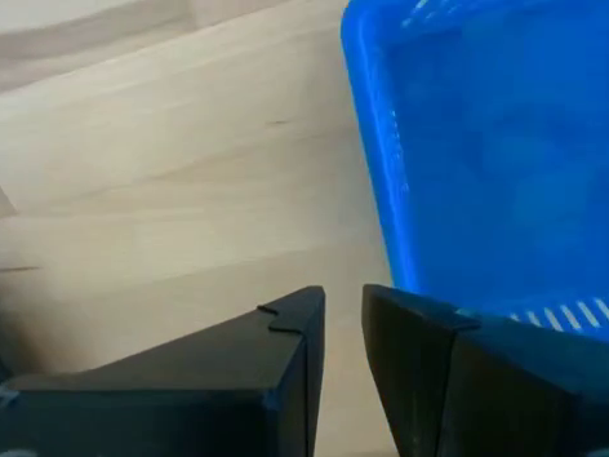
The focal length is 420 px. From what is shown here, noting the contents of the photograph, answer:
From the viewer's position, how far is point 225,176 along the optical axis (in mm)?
170

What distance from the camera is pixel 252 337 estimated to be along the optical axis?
61mm

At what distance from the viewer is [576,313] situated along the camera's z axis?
19.3 centimetres

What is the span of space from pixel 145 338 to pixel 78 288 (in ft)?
0.14

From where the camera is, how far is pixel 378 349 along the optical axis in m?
0.09

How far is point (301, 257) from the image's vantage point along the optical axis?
7.41 inches

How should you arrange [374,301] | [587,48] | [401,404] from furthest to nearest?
[587,48]
[374,301]
[401,404]

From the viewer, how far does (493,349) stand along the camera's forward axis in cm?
5.4

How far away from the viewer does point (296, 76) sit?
0.499 ft

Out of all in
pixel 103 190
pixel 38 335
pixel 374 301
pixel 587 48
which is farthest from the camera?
pixel 38 335

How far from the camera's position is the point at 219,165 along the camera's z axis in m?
0.17

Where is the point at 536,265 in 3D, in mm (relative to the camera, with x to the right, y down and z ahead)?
(104, 17, 189)

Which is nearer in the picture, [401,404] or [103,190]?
[401,404]

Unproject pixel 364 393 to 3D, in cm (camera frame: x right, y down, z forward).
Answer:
(3.3, 9.1, 22.9)

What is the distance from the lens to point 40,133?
0.529ft

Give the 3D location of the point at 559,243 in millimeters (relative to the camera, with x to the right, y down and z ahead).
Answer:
(112, 7, 183)

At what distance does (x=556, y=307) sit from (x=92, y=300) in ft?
0.72

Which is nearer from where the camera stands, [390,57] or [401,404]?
[401,404]

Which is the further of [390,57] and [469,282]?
[469,282]

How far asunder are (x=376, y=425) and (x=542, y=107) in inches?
7.37

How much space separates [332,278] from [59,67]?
13.7 cm

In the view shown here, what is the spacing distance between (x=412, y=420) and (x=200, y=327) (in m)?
0.16

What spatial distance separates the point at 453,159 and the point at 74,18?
147 millimetres
